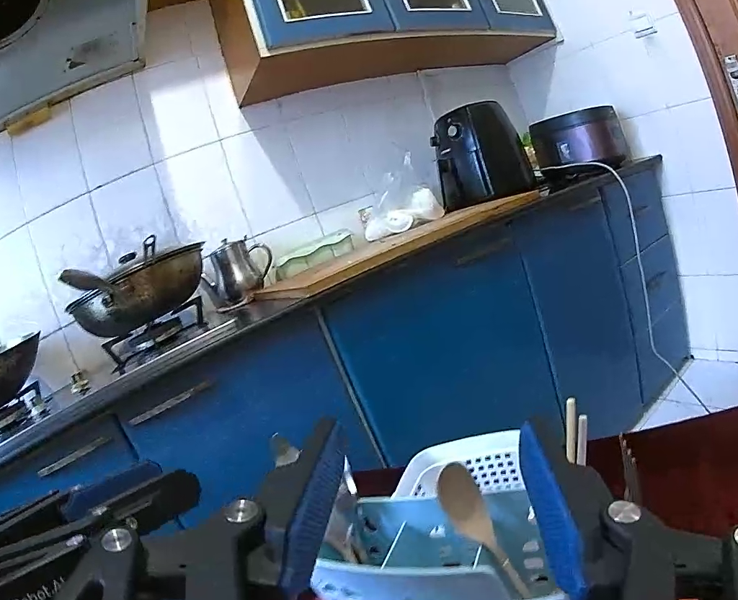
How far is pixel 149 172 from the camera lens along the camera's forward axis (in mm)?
1060

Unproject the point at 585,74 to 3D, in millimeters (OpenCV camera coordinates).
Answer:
(752, -831, 1311)

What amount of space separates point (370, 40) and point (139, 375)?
93.4 centimetres

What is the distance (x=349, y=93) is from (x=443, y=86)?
14.76 inches

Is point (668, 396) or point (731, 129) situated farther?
point (668, 396)

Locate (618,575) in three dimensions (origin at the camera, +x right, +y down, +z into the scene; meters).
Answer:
(0.044, 0.051, 0.060)

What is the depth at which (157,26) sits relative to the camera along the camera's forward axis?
1031mm

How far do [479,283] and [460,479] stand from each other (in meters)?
0.686

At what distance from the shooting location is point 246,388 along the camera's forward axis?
2.232 ft

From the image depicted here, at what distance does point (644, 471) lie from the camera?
0.351m

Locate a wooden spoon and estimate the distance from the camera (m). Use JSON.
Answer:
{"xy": [476, 518], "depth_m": 0.229}

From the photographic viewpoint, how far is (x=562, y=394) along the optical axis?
99.9 cm

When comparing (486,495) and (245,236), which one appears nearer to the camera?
(486,495)

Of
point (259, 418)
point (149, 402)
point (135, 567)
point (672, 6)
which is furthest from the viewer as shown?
point (672, 6)

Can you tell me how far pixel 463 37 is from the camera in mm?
1157

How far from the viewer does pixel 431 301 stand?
0.831 metres

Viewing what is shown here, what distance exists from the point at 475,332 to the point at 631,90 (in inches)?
42.20

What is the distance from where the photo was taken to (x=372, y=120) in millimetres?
1337
